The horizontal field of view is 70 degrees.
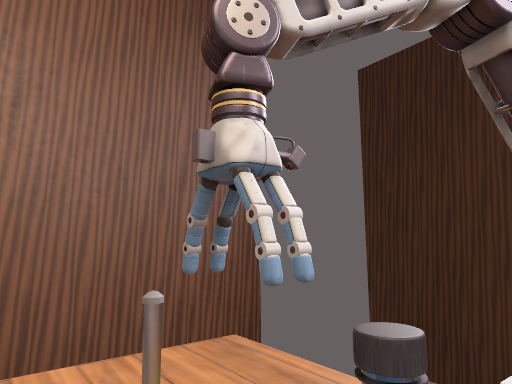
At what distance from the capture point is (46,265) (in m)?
1.687

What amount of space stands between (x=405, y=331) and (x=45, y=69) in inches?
80.82

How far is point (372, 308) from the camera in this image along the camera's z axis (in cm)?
321.8

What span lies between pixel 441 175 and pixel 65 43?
2658 mm

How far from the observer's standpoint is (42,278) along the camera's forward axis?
1.672m

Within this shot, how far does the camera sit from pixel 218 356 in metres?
0.832

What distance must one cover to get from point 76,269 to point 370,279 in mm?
2443

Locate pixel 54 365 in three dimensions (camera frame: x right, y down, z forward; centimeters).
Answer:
(-91.9, 79.1, 166.3)

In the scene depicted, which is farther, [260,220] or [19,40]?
[19,40]

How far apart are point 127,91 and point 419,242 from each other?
2409 mm

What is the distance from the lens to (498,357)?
2426mm

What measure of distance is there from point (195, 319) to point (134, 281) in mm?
434

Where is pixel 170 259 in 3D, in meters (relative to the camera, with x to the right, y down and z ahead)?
(-0.481, 0.380, 2.052)

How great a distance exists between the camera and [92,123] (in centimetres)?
187.9

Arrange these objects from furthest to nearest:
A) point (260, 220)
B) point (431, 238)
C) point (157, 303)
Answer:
point (431, 238) > point (157, 303) > point (260, 220)

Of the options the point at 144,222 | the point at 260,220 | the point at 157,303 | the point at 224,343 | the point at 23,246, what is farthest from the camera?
the point at 144,222

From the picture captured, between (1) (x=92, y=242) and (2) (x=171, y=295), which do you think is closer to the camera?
(1) (x=92, y=242)

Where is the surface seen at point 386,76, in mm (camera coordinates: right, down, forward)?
(1170, -1036, 3269)

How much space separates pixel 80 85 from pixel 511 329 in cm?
298.6

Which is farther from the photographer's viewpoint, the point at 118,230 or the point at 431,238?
the point at 431,238

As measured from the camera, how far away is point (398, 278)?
3040mm

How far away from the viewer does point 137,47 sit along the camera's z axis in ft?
6.798

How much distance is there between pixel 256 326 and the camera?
2.353 m
